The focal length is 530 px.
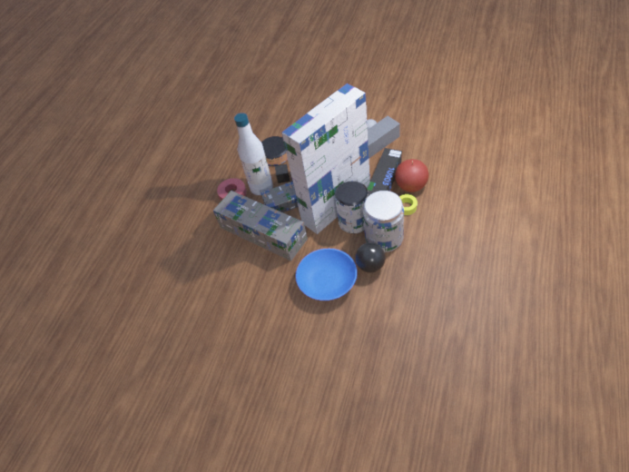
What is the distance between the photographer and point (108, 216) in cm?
137.4

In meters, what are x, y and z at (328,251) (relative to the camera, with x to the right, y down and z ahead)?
(0.031, 0.036, 1.192)

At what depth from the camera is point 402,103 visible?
1.502 m

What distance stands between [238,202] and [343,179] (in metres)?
0.256

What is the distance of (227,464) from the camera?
3.168 ft

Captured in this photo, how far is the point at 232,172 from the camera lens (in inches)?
55.70

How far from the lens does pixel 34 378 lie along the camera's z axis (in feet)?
3.673

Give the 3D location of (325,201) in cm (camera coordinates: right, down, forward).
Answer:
(2.5, -7.8, 120.6)

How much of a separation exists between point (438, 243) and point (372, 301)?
8.39 inches

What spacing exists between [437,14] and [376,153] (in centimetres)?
66.5

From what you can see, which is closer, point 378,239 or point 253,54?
point 378,239

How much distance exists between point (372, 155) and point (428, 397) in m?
0.654

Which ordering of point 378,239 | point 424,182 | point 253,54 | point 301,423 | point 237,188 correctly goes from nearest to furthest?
point 301,423
point 378,239
point 424,182
point 237,188
point 253,54

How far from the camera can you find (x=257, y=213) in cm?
122.8

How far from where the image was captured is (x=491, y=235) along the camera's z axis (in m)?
1.195

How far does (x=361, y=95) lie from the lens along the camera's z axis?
108.8 cm

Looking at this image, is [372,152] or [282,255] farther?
[372,152]
